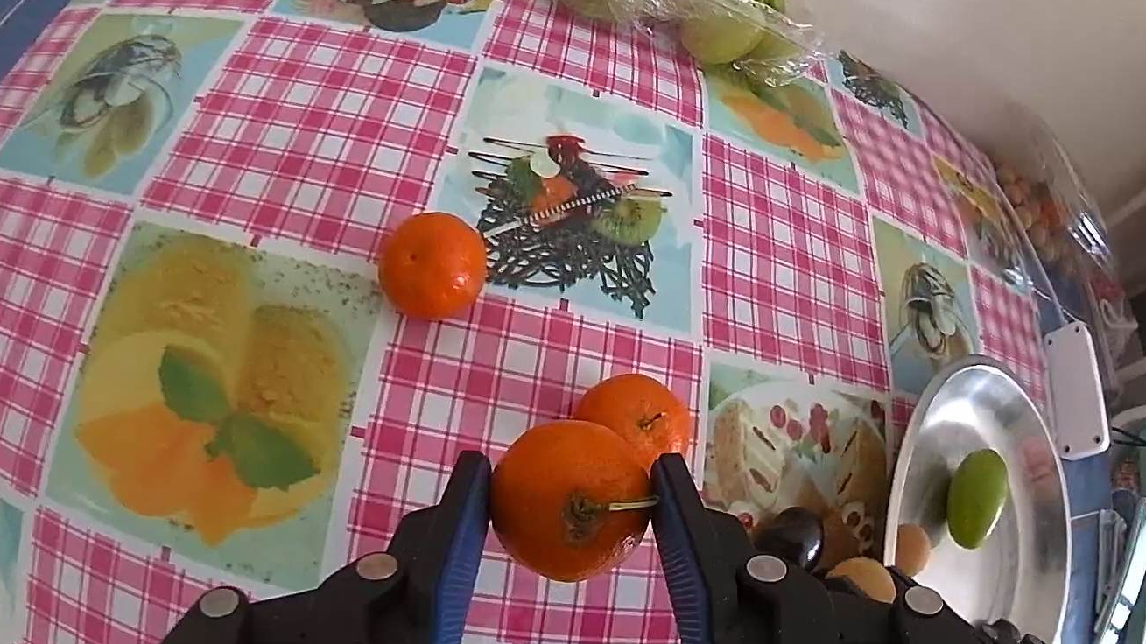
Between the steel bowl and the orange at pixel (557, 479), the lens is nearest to the orange.
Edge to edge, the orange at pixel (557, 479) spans 3.5 centimeters.
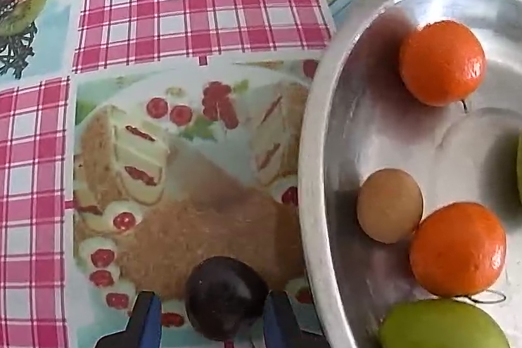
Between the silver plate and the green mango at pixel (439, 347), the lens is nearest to the green mango.
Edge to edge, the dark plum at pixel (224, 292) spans 2.8 centimeters.
